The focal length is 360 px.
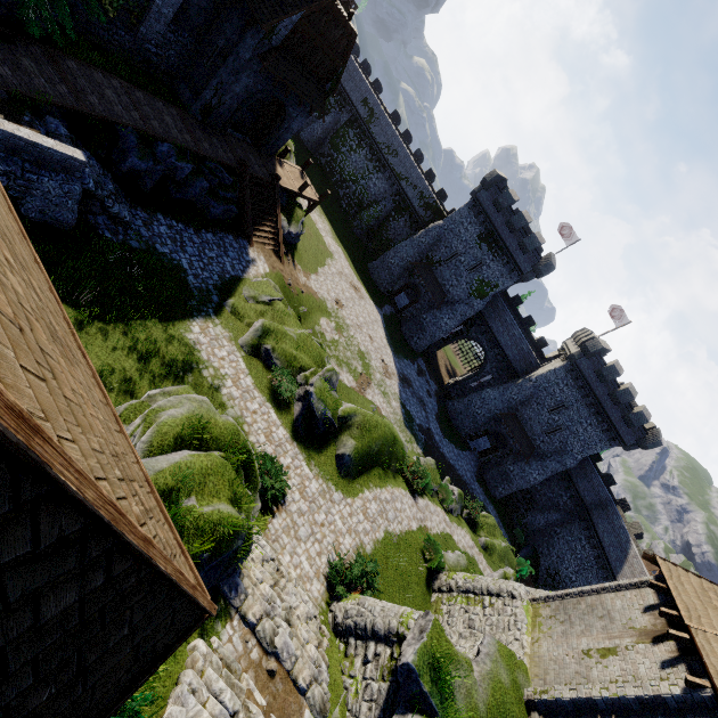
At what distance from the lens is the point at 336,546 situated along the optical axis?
50.3ft

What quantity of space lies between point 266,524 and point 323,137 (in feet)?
160

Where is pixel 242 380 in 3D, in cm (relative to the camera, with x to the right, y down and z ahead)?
(-522, 94, 1637)

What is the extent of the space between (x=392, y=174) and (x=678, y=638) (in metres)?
45.8

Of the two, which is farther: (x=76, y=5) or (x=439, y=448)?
(x=439, y=448)

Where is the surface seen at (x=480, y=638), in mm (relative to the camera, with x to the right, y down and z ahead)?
(5261, 12097, 15795)

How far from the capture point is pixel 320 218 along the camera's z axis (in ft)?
129

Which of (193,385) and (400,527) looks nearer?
(193,385)

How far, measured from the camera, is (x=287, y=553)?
13.2m

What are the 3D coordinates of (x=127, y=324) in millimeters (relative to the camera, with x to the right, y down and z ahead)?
(-8625, -1298, 13607)

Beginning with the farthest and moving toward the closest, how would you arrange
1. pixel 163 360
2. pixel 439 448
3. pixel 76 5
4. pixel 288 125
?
pixel 439 448
pixel 288 125
pixel 76 5
pixel 163 360

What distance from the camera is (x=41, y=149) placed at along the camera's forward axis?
11.4 m

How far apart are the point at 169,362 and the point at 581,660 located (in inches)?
749

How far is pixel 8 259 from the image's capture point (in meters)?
2.63

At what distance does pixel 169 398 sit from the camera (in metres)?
11.0

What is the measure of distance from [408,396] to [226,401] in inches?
907

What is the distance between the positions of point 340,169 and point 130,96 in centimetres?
3448

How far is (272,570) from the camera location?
11.6 meters

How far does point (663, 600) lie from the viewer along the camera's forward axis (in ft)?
45.6

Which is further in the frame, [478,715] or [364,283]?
[364,283]

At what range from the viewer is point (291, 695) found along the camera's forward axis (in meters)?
9.31

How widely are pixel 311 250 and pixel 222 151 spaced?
13.2 meters

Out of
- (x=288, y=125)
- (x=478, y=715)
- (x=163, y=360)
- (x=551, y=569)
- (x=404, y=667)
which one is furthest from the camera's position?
(x=551, y=569)
